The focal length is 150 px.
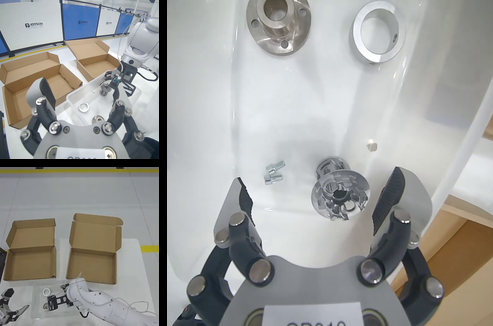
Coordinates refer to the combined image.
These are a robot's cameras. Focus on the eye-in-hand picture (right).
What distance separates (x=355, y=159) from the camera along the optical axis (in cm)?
20.0

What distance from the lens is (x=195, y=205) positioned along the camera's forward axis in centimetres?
19.1

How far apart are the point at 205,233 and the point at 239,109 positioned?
19.9 centimetres

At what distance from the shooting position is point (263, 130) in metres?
0.17

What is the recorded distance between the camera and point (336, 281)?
0.05m

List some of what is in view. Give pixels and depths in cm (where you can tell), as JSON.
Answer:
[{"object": "clear tray", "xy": [190, 124]}, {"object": "ring collar", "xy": [379, 34]}, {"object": "toothed hub", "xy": [341, 195]}, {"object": "flanged bushing", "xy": [277, 26], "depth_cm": 12.3}]

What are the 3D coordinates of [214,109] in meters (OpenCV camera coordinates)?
(-0.130, -0.059, 0.154)

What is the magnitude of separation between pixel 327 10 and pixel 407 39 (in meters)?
0.09

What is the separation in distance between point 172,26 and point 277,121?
140 mm

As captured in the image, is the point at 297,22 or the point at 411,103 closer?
the point at 297,22

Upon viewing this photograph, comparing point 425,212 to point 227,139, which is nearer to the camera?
point 425,212

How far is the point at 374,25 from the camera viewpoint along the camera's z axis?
0.14 m

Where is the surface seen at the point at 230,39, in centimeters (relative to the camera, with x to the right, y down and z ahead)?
(-10.0, -12.4, 13.3)

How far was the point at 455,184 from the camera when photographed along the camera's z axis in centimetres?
24.0

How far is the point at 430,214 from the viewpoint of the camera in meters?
0.08

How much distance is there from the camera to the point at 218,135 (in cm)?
16.5

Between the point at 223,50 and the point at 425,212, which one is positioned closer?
the point at 425,212

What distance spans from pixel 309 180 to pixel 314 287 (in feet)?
0.51
